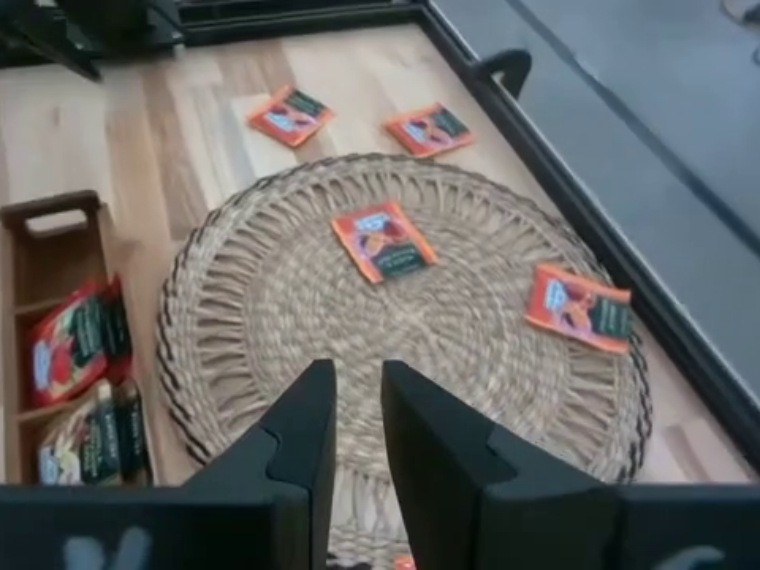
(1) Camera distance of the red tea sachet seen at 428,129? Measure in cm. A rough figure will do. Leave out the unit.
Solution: 54
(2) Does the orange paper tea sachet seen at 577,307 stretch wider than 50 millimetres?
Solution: Yes.
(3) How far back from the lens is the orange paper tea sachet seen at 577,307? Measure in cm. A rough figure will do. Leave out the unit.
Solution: 41
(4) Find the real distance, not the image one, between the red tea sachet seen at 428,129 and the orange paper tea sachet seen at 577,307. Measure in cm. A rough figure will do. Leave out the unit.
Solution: 24
